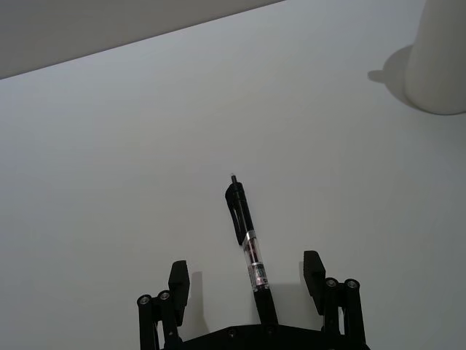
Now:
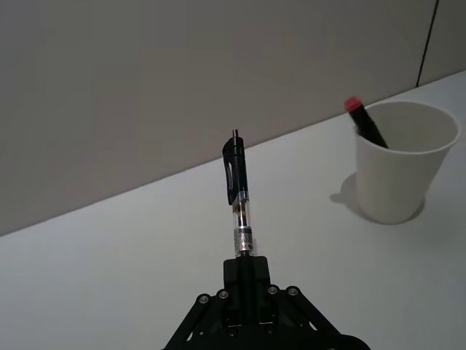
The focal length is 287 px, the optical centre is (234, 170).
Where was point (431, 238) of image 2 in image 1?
out of view
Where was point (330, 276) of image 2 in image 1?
[348, 168]
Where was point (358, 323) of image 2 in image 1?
[371, 223]
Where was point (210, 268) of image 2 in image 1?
[203, 142]
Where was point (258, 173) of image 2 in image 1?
[281, 38]
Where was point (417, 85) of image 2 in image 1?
out of view
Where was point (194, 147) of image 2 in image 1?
out of view
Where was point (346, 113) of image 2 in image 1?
out of view
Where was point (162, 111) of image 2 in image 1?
out of view
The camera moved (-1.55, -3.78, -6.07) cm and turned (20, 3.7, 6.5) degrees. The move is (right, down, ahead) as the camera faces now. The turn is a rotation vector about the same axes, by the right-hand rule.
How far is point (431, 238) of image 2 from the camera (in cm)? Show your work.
In image 1: out of view, so can't triangulate
Estimated depth ≈ 29.5 cm
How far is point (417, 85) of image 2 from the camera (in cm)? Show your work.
In image 1: out of view, so can't triangulate
Estimated depth ≈ 51.1 cm
